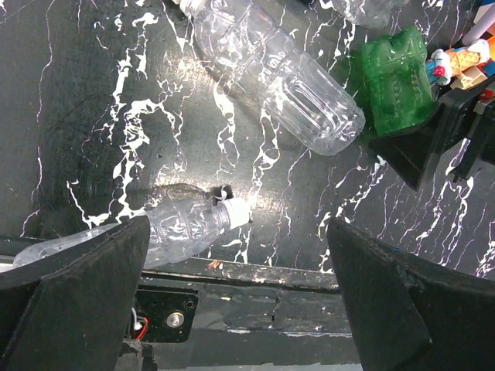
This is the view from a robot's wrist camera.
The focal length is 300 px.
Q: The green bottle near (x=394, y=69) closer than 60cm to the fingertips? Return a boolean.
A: True
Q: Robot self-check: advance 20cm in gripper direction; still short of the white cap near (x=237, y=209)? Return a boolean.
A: False
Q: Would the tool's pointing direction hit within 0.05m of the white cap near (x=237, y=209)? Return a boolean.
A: False
